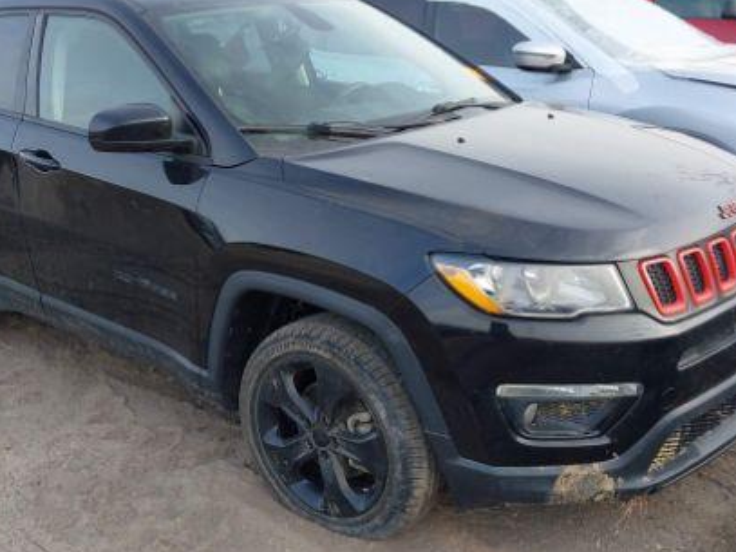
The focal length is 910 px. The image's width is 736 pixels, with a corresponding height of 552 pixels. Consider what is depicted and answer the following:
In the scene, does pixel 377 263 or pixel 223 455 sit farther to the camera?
pixel 223 455

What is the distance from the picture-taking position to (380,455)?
2.82m

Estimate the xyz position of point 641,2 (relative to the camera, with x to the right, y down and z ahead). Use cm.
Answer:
(187, -188, 652)

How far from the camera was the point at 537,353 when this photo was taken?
251 centimetres

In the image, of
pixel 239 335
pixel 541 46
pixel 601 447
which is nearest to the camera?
pixel 601 447

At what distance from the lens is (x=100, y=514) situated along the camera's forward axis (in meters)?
3.18

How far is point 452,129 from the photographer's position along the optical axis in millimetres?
3332

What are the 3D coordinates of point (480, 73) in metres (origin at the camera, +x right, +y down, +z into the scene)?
(0.49, -0.90, 4.14)

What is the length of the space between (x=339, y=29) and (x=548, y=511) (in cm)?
211

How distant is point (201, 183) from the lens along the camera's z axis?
3052 mm

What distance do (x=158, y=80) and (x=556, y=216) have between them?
4.98ft

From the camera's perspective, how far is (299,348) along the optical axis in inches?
114

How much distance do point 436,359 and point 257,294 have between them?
0.74 m

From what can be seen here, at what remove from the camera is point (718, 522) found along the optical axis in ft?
10.2

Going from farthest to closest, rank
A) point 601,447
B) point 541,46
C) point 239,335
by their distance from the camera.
1. point 541,46
2. point 239,335
3. point 601,447

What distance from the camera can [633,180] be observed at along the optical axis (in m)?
2.92

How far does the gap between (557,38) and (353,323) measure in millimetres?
3345

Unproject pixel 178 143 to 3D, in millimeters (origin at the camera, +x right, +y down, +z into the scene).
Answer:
(-640, -445, 3048)

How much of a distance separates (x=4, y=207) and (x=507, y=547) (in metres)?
2.51

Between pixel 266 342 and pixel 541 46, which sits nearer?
pixel 266 342

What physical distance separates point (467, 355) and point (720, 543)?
118cm

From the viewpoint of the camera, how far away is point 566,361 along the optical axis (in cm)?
251

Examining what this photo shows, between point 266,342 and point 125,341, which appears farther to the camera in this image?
point 125,341
